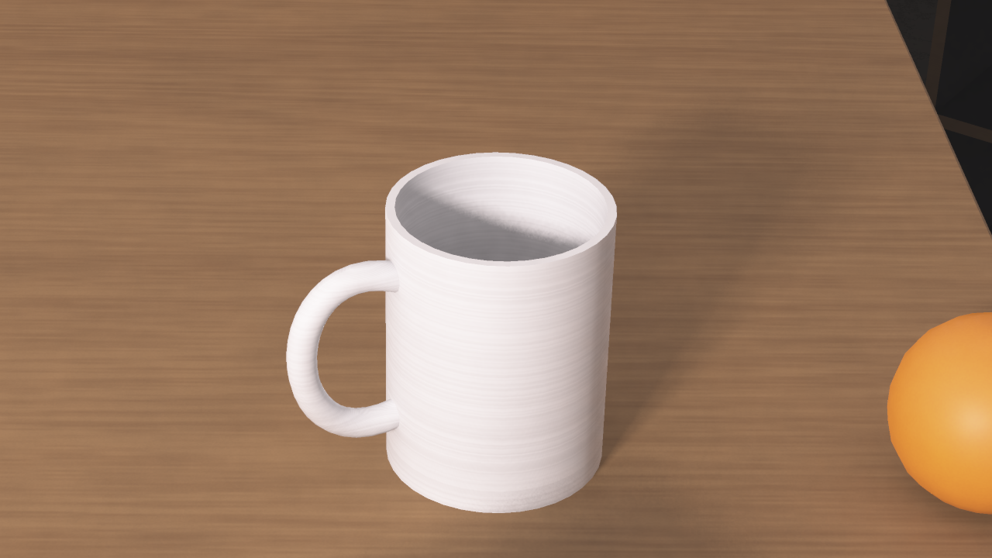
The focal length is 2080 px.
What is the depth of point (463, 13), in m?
1.042
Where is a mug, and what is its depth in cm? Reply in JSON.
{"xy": [481, 332], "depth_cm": 66.0}
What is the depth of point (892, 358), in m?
0.783
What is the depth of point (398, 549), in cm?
67.9
